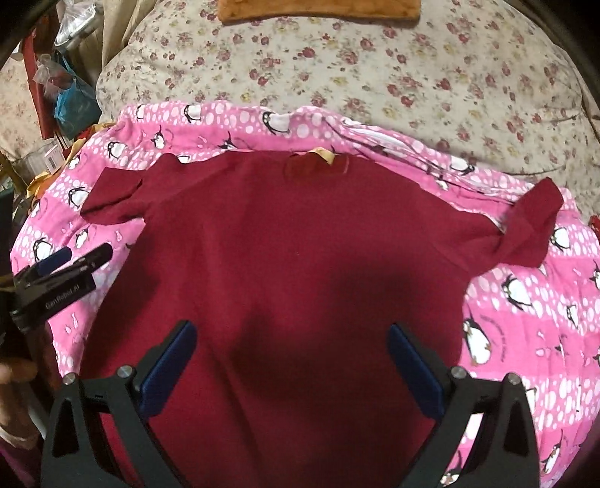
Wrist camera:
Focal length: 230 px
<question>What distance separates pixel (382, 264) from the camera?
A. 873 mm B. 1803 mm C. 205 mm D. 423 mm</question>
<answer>C</answer>
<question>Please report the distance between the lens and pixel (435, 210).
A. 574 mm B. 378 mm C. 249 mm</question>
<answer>C</answer>
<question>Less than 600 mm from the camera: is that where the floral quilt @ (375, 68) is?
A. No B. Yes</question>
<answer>B</answer>
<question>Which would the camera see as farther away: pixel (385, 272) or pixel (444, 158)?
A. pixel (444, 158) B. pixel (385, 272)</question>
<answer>A</answer>
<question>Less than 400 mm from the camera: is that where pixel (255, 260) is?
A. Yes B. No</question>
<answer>A</answer>
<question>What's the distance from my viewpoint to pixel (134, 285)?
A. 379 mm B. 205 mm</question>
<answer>B</answer>
